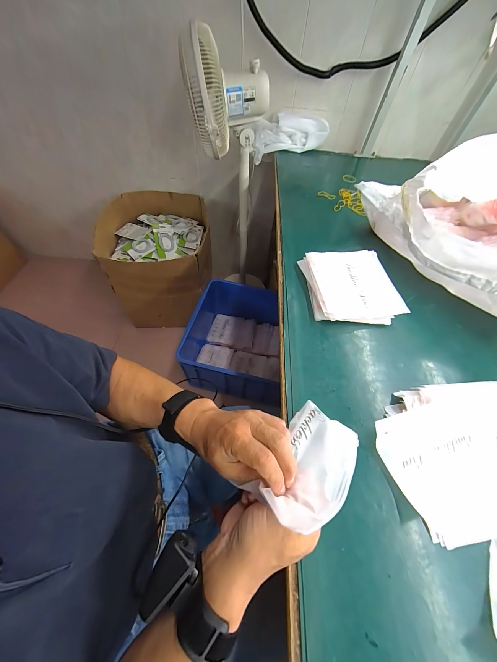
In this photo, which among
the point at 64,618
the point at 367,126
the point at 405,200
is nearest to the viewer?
the point at 64,618

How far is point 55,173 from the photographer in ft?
3.999

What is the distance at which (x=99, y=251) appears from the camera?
1164 millimetres

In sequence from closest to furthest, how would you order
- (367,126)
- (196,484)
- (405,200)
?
1. (196,484)
2. (405,200)
3. (367,126)

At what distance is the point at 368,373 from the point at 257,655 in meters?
0.521

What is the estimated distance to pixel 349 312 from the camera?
48.0cm

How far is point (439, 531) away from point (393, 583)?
0.089 m

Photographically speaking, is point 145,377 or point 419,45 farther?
point 419,45

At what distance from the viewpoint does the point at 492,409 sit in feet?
1.265

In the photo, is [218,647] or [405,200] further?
[405,200]

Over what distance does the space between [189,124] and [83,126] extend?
0.585 m

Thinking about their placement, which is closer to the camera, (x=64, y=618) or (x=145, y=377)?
(x=64, y=618)

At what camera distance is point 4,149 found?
1142mm

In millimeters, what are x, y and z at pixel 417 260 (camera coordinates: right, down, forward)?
(382, -160, 533)

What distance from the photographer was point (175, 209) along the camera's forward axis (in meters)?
1.265

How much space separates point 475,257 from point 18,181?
1943mm

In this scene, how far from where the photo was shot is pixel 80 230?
1.473m

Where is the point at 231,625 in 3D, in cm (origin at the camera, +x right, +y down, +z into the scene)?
(-1.5, 25.4, 20.4)

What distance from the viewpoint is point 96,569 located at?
0.770 ft

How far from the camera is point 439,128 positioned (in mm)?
926

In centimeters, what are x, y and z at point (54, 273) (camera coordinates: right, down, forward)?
(-124.3, -36.7, 151.7)

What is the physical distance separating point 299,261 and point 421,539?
0.517 meters

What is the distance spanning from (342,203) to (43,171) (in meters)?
1.493
